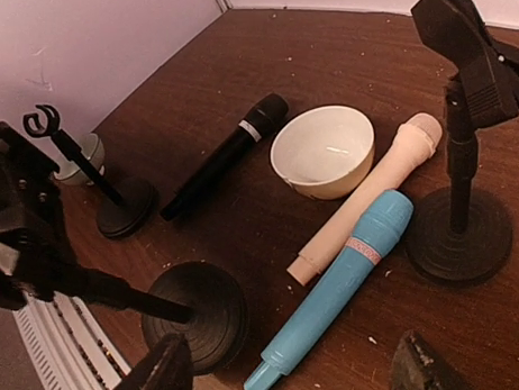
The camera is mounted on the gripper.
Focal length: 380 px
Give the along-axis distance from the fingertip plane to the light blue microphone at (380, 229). 21.4 cm
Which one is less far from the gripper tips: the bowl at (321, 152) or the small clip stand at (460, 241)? The small clip stand
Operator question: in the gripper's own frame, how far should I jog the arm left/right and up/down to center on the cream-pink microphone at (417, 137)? Right: 14.1 cm and down: 6.0 cm
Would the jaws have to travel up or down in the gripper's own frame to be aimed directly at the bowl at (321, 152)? Down
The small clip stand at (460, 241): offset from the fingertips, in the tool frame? Right: 16.1 cm, down: 12.0 cm and forward: 19.9 cm
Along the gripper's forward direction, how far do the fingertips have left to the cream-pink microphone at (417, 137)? 30.5 cm
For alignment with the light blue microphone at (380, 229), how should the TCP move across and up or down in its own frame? Right: 8.5 cm and down: 11.3 cm
